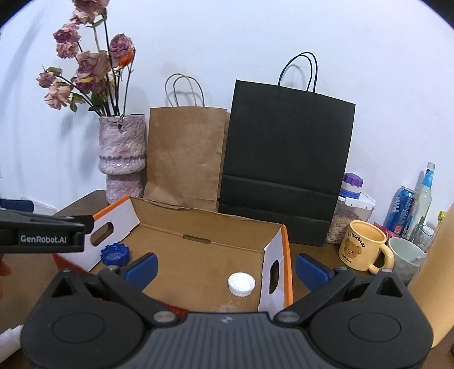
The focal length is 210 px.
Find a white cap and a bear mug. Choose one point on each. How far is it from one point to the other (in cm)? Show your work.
White cap: pixel (241, 283), depth ≈ 31.0 cm
Bear mug: pixel (363, 242), depth ≈ 35.7 cm
Difference in the image plane ≈ 25.5 cm
Depth difference = 35.7 − 31.0 = 4.7 cm
Straight-line distance = √(difference in the image plane² + depth difference²) = √(25.5² + 4.7²) = 25.9 cm
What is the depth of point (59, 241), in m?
0.116
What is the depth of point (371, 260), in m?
0.361
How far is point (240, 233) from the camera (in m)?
0.409
